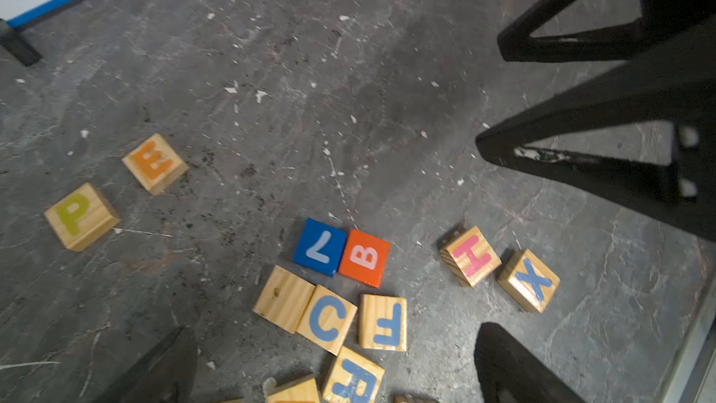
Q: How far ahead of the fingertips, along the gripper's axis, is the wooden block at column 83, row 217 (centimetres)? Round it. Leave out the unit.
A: 11
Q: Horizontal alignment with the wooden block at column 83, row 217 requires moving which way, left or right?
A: left
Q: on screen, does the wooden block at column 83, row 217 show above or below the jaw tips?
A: above
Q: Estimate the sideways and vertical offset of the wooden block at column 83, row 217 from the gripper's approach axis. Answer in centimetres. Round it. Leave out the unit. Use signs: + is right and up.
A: (-16, -3)
